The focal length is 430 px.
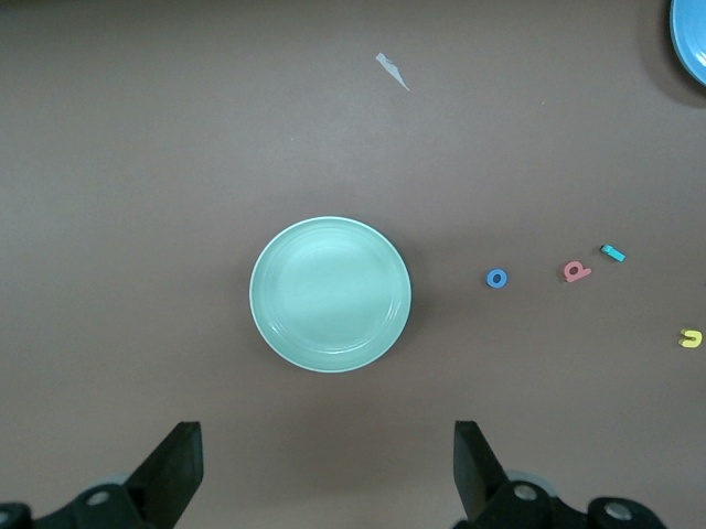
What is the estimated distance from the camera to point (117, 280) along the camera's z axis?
0.54m

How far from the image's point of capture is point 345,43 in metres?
0.49

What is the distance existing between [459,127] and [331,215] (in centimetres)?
18.8

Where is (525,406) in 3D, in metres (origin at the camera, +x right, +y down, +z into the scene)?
(0.232, 0.188, 0.583)

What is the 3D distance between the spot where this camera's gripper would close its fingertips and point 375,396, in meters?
0.43

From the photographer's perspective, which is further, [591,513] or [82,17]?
[82,17]

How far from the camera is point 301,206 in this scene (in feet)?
1.74

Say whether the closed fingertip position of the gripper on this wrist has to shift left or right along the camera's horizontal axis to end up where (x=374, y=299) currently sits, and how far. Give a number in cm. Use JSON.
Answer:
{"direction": "right", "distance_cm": 3.3}

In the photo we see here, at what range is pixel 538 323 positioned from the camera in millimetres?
561

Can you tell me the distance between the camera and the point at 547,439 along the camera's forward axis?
1.943 feet

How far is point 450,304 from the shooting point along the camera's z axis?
0.56 metres

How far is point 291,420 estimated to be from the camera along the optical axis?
1.913ft

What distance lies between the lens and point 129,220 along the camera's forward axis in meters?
0.53

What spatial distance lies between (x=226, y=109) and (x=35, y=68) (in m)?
0.23

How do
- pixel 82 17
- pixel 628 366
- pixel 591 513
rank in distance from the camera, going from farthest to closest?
pixel 628 366, pixel 82 17, pixel 591 513

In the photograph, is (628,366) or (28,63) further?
(628,366)

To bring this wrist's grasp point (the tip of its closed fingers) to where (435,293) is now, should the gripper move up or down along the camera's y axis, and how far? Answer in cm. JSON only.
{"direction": "up", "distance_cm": 3.1}

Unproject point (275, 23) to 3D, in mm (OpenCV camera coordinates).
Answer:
(-94, -284, 490)

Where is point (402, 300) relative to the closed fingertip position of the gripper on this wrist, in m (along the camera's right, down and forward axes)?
(0.067, -0.024, 0.368)

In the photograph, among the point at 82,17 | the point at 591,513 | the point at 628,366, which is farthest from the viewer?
the point at 628,366

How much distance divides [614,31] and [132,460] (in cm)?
82.8

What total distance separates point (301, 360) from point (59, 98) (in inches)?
16.89

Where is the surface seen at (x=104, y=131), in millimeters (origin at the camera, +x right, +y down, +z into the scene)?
(-304, -166, 510)

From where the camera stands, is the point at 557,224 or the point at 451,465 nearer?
the point at 557,224

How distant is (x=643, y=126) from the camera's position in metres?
0.52

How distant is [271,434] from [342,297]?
220 mm

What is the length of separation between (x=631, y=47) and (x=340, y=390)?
0.55 metres
